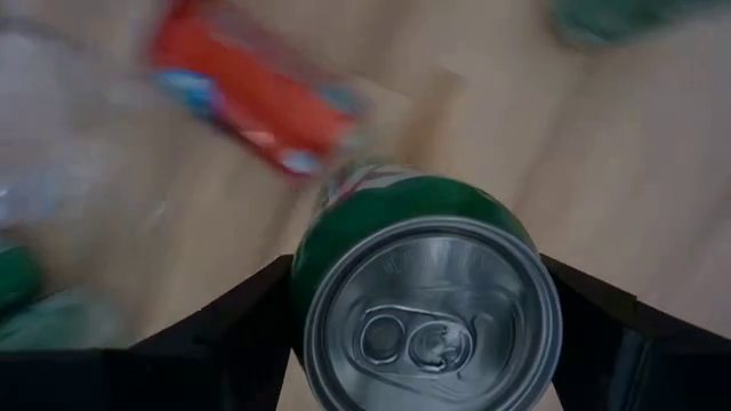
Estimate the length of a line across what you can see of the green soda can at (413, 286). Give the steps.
Real size ≈ 5.8 cm
Endpoints: (291, 286), (553, 286)
Size in the image = 553 − 291 = 262 px
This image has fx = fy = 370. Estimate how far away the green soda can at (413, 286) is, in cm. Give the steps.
Distance from the camera = focal length × real size / size in the image = 370 × 5.8 / 262 = 8.2 cm
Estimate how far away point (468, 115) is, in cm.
24.3
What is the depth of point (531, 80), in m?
0.24
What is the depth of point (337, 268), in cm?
7.7
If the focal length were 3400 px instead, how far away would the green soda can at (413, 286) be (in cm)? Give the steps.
Distance from the camera = focal length × real size / size in the image = 3400 × 5.8 / 262 = 75.3 cm
